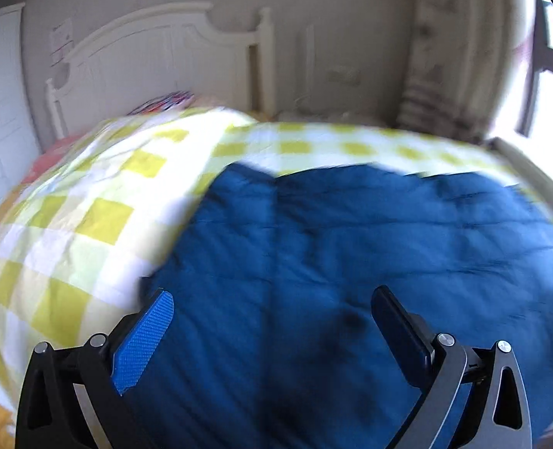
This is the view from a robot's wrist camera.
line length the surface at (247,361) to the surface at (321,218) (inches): 4.5
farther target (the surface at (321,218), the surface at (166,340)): surface at (321,218)
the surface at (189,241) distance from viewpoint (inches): 6.3
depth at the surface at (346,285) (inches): 5.4
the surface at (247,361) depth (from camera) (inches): 4.2
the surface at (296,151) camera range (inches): 15.0
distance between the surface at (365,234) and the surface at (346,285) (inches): 1.8
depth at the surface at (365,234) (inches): 6.4
